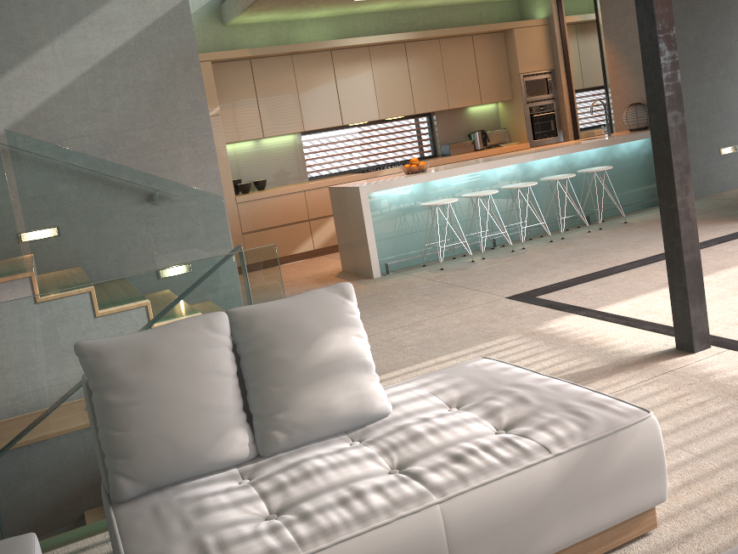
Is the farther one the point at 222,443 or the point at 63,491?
the point at 63,491

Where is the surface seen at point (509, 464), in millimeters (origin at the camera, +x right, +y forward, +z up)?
(399, 2170, -527)

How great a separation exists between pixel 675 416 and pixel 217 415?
195 cm

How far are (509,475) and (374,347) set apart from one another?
112 inches

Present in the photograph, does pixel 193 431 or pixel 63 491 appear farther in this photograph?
pixel 63 491

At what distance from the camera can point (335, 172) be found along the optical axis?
9.93 meters

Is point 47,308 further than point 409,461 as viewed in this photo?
Yes

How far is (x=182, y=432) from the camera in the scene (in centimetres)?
238

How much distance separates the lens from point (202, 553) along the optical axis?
6.42ft

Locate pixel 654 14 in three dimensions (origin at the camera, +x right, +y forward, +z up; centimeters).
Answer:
(140, 358, 129)

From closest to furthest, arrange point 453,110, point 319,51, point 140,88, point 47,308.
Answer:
point 47,308 < point 140,88 < point 319,51 < point 453,110

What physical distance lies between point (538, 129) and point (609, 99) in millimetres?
1067

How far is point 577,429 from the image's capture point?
230 centimetres

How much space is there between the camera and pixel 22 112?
5.84 metres

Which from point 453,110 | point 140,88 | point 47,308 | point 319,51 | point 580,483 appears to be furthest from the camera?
point 453,110

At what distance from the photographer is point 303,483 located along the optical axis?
88.8 inches

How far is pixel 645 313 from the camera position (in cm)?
480

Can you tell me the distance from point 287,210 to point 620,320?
5099 millimetres

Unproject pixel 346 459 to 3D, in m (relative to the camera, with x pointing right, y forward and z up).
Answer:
(-0.07, 2.37, -0.56)

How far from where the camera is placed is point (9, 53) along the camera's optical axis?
575 cm

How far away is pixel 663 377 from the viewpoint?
3657 mm

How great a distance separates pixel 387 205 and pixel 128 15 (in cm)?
294

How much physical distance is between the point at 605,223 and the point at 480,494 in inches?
262
